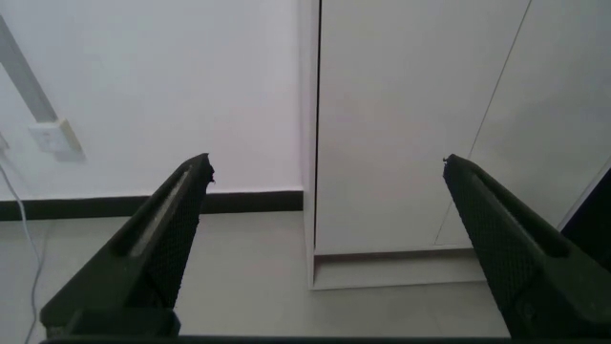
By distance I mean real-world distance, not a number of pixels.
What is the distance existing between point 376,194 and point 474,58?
0.22 meters

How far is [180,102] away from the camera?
593mm

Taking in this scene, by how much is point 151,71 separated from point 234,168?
0.25 metres

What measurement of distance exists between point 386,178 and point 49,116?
0.63 metres

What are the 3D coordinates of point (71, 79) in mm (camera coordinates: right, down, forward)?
(-424, -173, 554)

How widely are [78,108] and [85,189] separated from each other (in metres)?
0.20

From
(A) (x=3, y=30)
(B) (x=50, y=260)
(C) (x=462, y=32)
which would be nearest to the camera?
(C) (x=462, y=32)

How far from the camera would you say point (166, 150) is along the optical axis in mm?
647

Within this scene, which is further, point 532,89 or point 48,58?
point 48,58

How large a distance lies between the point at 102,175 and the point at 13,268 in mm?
259

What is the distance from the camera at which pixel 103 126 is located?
606mm

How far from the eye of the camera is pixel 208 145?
0.65 metres

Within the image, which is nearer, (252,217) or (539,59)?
(539,59)

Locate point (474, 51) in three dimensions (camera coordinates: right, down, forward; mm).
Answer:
(191, -140, 346)

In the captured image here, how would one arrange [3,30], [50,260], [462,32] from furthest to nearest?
[50,260] → [3,30] → [462,32]

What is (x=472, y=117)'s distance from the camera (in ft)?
1.30

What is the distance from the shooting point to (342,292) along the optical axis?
61.6cm

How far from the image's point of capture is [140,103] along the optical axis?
1.926ft

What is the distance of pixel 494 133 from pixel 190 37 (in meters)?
0.50

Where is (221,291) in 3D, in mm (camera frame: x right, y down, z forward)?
(-164, 229, 609)

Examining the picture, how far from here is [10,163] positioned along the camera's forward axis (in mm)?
636

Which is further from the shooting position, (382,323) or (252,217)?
(252,217)

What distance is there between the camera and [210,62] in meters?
0.56
